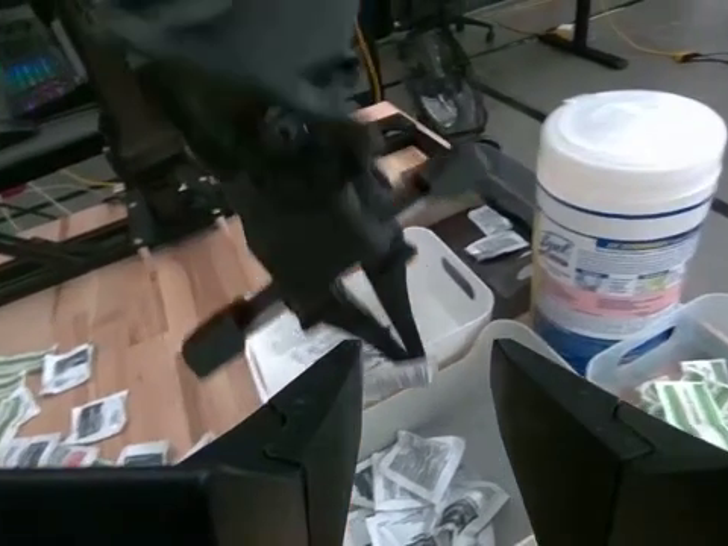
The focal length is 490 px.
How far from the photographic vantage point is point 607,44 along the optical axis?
9.817ft

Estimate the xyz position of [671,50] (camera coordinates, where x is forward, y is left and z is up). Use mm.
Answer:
(2759, -1796, 1300)

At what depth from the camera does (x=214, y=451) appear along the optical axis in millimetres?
62

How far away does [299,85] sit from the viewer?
0.586 ft

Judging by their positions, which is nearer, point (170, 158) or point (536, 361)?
point (536, 361)

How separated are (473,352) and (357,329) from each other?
140 millimetres

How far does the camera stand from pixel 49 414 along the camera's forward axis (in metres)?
0.488

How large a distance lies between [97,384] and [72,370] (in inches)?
1.69

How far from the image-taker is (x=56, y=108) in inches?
37.22

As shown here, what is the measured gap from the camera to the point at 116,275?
0.647m

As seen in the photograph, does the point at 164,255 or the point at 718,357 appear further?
the point at 164,255

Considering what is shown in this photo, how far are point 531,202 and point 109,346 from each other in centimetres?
49.1

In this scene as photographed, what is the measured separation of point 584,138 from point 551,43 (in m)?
3.451

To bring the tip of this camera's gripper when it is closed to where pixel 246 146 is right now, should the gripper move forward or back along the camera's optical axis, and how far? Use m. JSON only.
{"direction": "forward", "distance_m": 0.103}

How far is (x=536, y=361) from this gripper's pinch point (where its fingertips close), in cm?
2.4

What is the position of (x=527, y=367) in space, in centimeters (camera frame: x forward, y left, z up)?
(8.6, -2.9, -1.7)

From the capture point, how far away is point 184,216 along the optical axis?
0.675 m

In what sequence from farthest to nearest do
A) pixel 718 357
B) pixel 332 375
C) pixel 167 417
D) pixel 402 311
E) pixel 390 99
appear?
pixel 390 99 > pixel 167 417 > pixel 718 357 > pixel 402 311 > pixel 332 375

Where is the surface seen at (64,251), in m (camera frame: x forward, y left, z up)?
(0.661, 0.394, 0.029)

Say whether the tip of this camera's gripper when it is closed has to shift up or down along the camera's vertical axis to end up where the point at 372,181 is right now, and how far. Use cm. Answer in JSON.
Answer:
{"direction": "up", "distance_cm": 5.7}

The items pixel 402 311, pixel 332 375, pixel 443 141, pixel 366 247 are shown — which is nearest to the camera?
pixel 332 375

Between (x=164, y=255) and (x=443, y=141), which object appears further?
(x=443, y=141)

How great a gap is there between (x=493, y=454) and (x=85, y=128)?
88.0 centimetres

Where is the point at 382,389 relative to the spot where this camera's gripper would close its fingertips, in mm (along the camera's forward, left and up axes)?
(242, 2, -64)

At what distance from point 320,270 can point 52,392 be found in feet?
1.389

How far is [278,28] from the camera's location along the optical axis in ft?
0.546

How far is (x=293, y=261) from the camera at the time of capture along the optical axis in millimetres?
231
